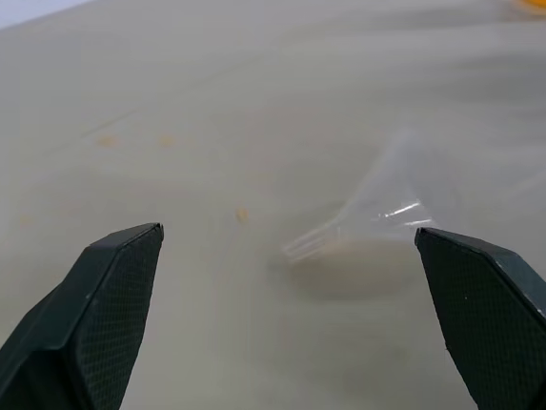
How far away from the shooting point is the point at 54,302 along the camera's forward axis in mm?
60

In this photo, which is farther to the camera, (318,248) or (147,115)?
(147,115)

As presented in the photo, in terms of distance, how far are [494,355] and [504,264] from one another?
0.055ft

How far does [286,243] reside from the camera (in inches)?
7.10

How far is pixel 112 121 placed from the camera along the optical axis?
0.294 m

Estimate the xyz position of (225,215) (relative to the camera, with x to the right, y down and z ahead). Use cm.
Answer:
(-2.6, 0.6, 20.2)

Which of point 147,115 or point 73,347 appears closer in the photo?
point 73,347

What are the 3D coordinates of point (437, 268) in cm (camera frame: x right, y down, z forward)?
(4.0, 1.5, 9.2)

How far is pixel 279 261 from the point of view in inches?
6.80

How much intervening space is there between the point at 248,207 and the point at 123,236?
123 millimetres

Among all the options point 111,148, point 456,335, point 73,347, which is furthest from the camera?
point 111,148

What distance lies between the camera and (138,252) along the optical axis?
8.0 centimetres

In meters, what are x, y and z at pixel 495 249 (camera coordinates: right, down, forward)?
(0.045, 0.009, 0.077)

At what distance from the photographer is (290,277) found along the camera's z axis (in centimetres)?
16.5

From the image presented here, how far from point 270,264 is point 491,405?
11.2cm

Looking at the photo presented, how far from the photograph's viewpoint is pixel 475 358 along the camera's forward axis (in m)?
0.074

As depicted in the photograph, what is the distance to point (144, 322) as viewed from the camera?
8.3 centimetres

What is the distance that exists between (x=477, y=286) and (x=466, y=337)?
0.039 feet

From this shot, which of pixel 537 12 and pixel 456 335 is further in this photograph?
pixel 537 12

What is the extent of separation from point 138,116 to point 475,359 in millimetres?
284

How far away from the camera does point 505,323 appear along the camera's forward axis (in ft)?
0.218

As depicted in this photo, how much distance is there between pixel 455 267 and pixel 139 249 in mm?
69

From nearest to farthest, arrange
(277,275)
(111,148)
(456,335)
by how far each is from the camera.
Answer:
(456,335) < (277,275) < (111,148)
